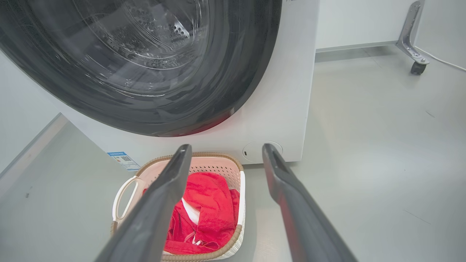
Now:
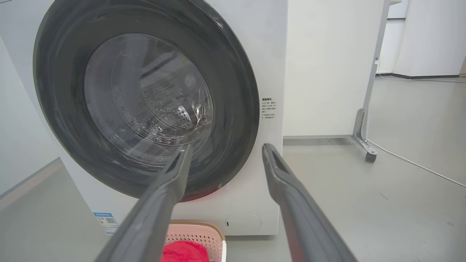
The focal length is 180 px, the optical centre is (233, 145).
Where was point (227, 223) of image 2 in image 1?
[245, 153]
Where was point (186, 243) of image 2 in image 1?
[203, 174]
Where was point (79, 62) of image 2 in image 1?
out of view
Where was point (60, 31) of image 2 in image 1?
out of view
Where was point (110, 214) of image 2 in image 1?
[123, 153]
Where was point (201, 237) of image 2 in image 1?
[219, 168]
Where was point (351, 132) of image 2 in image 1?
[396, 37]
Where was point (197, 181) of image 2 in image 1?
[203, 108]
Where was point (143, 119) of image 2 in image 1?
[122, 33]
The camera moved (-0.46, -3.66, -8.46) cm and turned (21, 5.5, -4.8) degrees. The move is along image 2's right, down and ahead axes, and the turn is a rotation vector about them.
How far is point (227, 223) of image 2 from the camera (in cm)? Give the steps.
Match in image 1: (245, 153)
Lens distortion: small
Without the rotation = (245, 153) rotated by (-21, -5.5, 4.8) degrees = (224, 224)
Disparity in x = 224 − 227 = -3 px, too small to triangulate
Depth by eye ≈ 55.6 cm
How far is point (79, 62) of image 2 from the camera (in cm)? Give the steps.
Match in image 1: out of view, so can't triangulate
Depth by eye ≈ 35.9 cm
